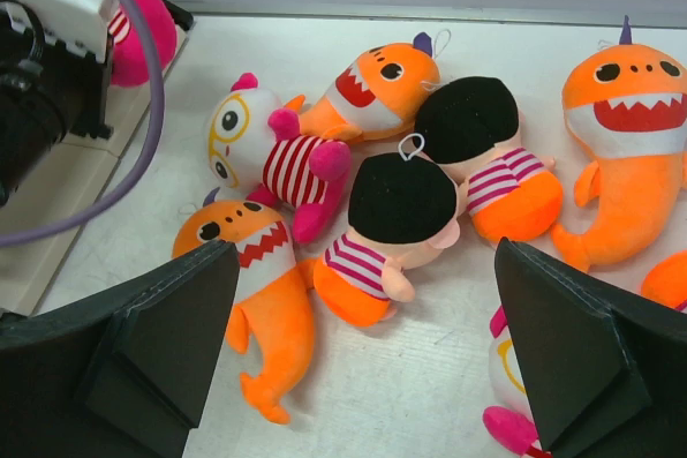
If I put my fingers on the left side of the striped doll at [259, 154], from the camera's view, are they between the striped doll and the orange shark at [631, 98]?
no

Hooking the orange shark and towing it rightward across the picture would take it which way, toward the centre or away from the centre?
away from the centre

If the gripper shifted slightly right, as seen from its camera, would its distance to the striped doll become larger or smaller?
larger

